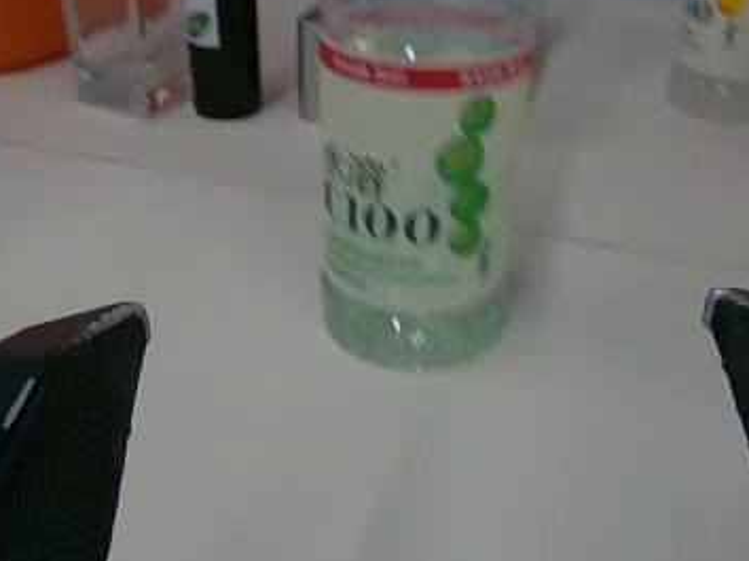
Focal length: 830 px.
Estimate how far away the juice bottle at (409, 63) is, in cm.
24.1
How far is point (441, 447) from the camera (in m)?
0.245
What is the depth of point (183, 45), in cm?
44.2
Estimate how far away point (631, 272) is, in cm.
32.4
